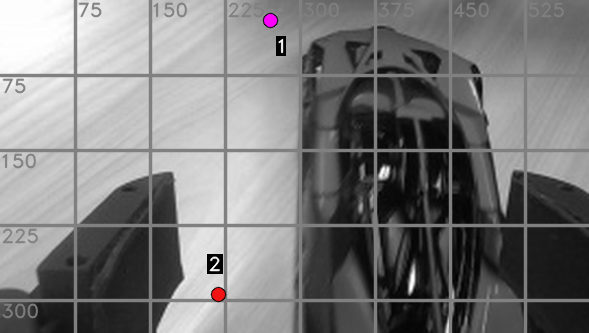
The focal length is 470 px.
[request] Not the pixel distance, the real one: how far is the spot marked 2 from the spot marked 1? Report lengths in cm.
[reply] roughly 12.8 cm
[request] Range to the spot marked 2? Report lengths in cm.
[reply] roughly 14.8 cm
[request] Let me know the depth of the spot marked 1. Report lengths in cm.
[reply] roughly 21.7 cm
